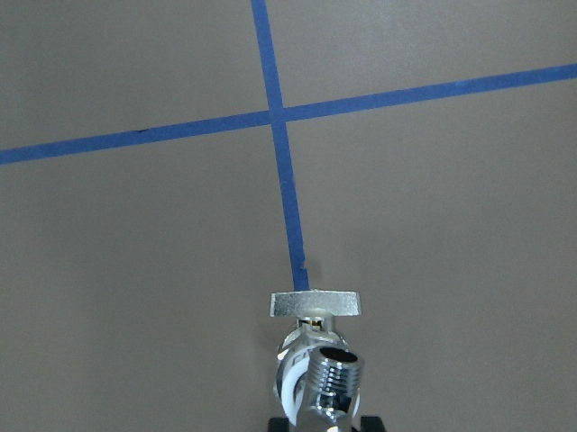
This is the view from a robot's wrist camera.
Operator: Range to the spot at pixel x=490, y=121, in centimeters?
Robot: 27.7 centimetres
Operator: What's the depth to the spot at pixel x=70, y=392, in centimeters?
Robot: 27.0 centimetres
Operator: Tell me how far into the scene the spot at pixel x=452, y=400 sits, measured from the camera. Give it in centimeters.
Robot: 26.3 centimetres
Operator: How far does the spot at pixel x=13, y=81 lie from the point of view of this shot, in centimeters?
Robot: 29.0 centimetres
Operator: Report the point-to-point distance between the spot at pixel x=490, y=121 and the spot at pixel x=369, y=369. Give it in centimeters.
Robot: 18.2 centimetres
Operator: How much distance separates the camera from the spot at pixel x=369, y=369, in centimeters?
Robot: 26.6 centimetres
